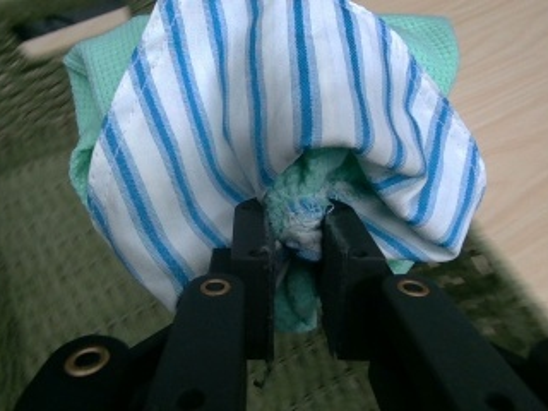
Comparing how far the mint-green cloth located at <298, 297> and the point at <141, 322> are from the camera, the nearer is the mint-green cloth located at <298, 297>.
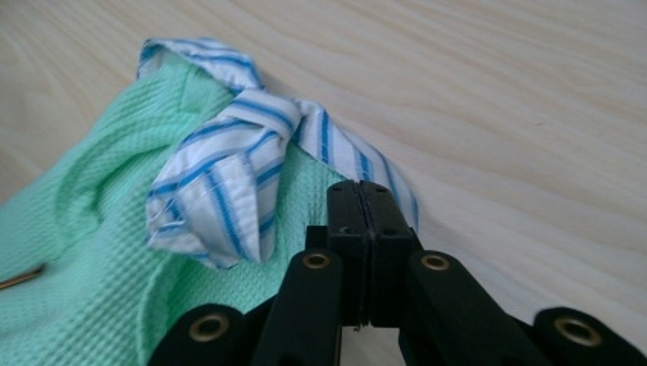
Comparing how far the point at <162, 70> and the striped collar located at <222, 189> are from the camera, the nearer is the striped collar located at <222, 189>.
